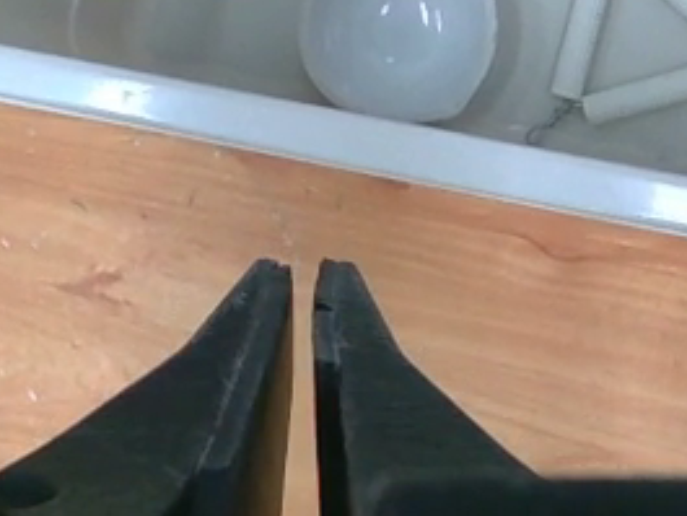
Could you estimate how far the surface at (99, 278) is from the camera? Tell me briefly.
It's roughly 39.7 cm from the lens.
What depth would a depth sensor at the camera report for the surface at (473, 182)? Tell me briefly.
Looks like 23.8 cm.
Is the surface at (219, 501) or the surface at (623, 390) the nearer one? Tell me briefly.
The surface at (219, 501), it seems.
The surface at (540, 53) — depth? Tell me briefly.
Close to 37.6 cm.
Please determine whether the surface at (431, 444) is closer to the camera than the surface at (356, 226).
yes
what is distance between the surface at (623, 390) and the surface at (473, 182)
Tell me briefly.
That's roughly 16.4 cm.
